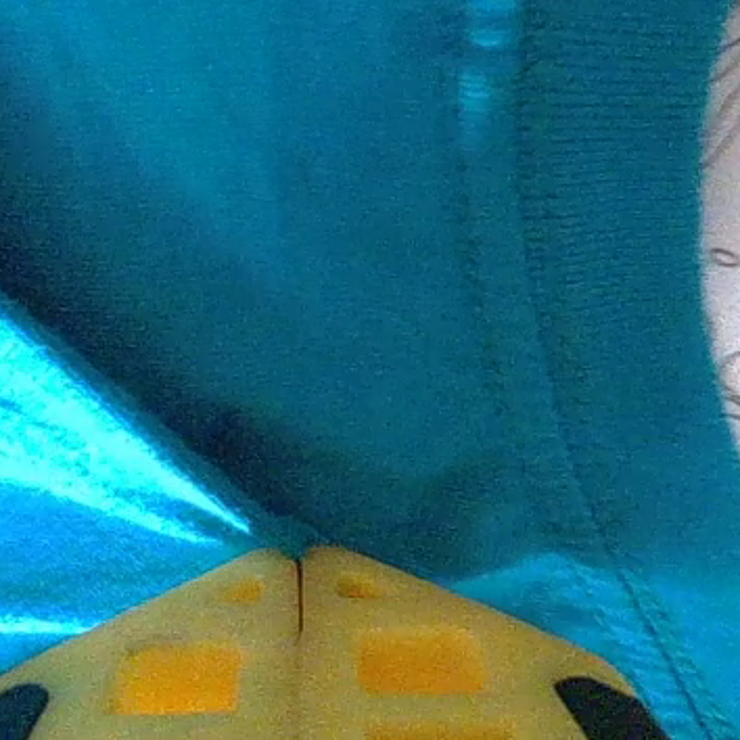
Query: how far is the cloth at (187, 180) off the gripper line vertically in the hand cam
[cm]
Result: up 4.7
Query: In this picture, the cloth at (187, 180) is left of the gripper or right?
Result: left
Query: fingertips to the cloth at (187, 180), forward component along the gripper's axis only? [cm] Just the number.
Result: 0.5
